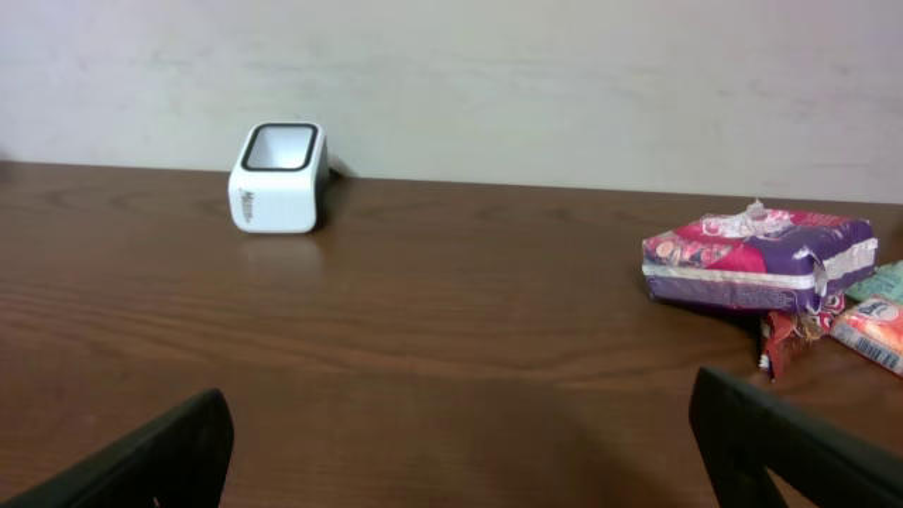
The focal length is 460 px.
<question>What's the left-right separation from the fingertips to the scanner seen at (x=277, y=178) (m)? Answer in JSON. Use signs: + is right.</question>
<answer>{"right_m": -0.168}</answer>
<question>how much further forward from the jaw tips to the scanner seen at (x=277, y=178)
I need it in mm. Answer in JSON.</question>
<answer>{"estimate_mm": 360}</answer>
